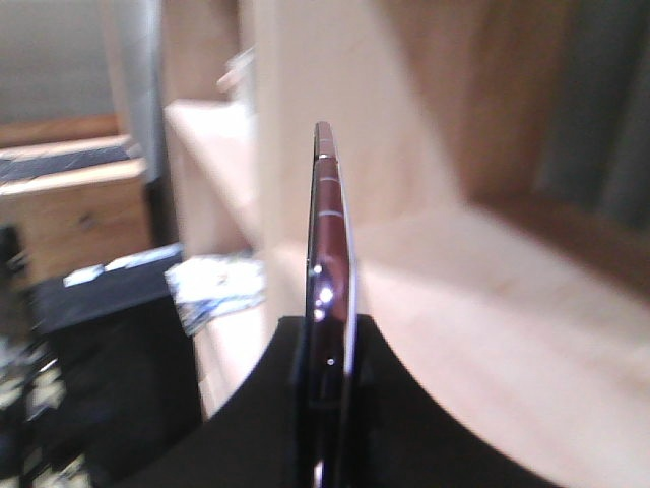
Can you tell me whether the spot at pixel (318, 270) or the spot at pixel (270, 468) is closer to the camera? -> spot at pixel (270, 468)
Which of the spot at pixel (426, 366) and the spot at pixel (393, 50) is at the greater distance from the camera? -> spot at pixel (393, 50)
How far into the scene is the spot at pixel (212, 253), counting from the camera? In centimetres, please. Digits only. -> 108.2
